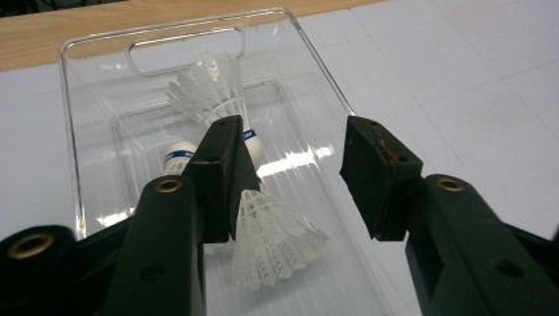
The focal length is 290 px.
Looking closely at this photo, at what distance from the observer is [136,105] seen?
247 millimetres

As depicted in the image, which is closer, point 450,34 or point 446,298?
point 446,298

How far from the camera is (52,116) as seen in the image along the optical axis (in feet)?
0.767

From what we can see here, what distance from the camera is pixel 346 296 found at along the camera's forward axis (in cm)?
20.1

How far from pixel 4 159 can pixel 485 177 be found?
0.399 meters

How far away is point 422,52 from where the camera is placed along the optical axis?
0.324 m

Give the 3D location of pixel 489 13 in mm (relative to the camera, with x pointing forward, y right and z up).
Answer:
(372, 276, 190)

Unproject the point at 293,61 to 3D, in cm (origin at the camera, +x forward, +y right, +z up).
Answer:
(29.3, 1.4, 10.0)

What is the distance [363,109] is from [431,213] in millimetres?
220

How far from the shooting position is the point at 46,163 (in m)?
0.217

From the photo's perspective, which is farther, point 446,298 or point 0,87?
point 0,87

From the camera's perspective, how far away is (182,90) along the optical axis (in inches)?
8.43

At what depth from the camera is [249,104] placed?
0.861ft

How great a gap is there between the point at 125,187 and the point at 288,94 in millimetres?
161

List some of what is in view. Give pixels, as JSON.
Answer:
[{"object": "clear tray", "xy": [71, 132]}]

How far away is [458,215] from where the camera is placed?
0.211 ft

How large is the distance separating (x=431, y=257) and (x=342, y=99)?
5.08 inches

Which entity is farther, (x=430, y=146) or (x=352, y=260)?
(x=430, y=146)
